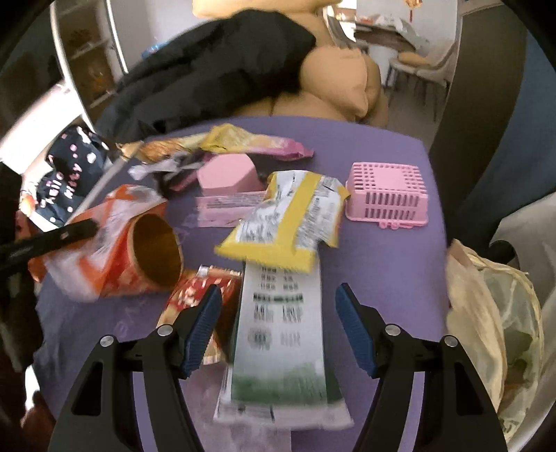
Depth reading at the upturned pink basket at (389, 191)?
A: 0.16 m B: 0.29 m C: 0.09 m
A

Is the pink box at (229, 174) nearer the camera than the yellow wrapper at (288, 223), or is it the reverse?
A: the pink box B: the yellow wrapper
B

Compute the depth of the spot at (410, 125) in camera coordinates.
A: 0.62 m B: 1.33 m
B

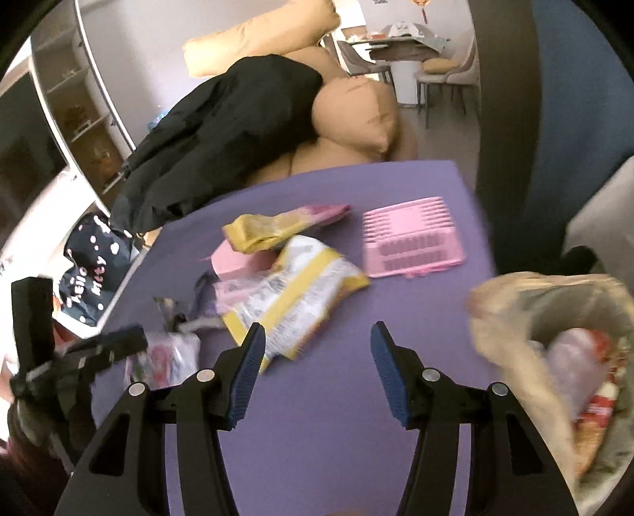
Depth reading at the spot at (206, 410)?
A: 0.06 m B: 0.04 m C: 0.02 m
A

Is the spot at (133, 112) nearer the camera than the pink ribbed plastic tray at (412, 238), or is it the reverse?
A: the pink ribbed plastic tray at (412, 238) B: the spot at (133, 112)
A

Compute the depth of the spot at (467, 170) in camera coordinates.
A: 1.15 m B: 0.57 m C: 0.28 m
A

